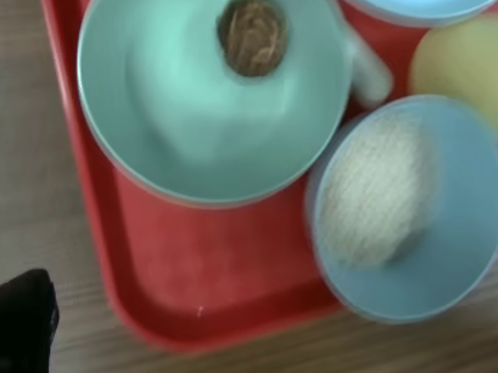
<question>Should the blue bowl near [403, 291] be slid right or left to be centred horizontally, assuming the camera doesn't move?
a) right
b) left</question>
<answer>b)</answer>
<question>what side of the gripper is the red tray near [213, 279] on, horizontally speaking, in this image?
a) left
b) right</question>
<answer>a)</answer>
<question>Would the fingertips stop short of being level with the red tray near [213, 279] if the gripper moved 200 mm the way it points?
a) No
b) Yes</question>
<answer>a)</answer>
